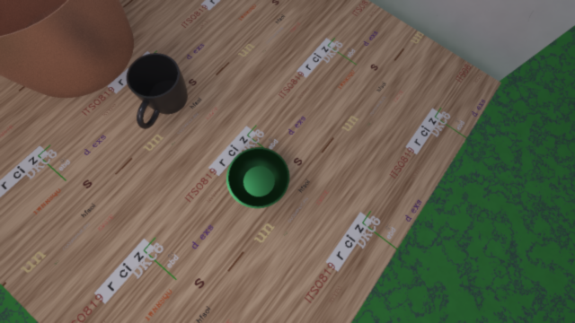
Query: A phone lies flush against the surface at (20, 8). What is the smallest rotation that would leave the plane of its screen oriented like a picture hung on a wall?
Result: Approx. 9°
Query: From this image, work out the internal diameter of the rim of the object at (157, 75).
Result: Approx. 0.08m
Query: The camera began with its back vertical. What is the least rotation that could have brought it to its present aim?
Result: Approx. 73°
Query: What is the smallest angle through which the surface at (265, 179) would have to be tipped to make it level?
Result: Approx. 0°
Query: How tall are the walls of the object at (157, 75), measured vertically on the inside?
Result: Approx. 0.07m
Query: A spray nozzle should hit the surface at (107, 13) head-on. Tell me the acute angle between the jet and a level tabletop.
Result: Approx. 3°
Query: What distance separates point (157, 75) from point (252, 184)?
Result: Approx. 0.26m
